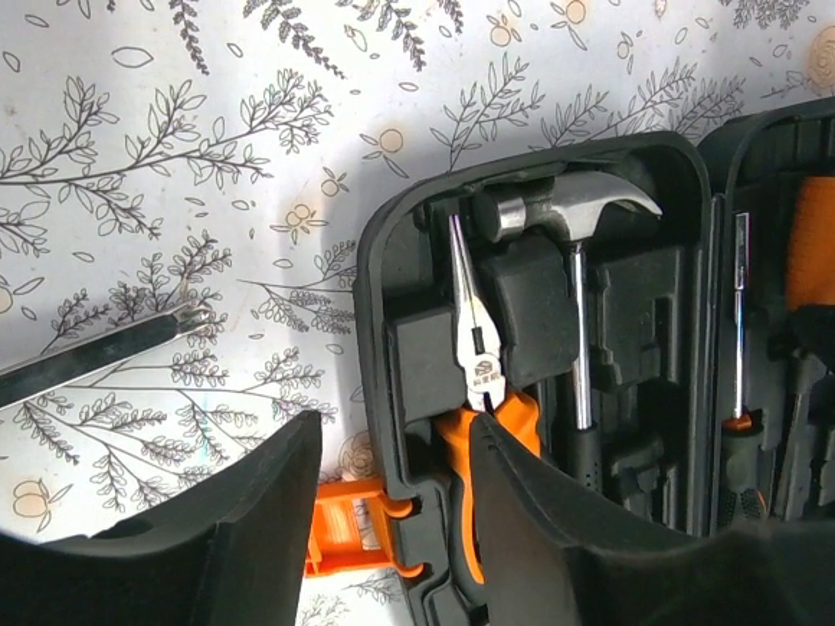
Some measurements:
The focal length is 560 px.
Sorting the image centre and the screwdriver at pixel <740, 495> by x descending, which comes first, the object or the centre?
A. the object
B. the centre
A
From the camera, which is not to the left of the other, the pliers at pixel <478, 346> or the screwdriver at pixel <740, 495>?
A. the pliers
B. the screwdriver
B
